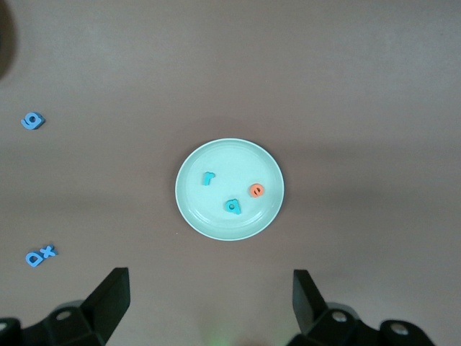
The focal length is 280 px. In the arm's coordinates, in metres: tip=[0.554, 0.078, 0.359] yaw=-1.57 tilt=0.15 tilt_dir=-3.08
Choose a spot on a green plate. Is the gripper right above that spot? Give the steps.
Green plate: pixel (215, 158)
Spot straight below the gripper: (222, 155)
Gap right in the picture ~ -0.012 m
Gap up in the picture ~ -0.007 m
Picture right, in the arm's axes = (cos(yaw), sin(yaw)) = (cos(-1.57), sin(-1.57)) = (0.001, -1.000)
Picture up, in the arm's axes = (-sin(yaw), cos(yaw)) = (1.000, 0.001)
Move = gap right * picture right + gap up * picture up = -0.012 * (0.001, -1.000) + (-0.007) * (1.000, 0.001) = (-0.007, 0.012) m
Target = tip + move = (0.554, 0.078) + (-0.007, 0.012) = (0.547, 0.090) m
Length of the move = sqrt((-0.007)**2 + 0.012**2) = 0.014 m
Lined up (within 0.02 m)? 0.014 < 0.02, so yes
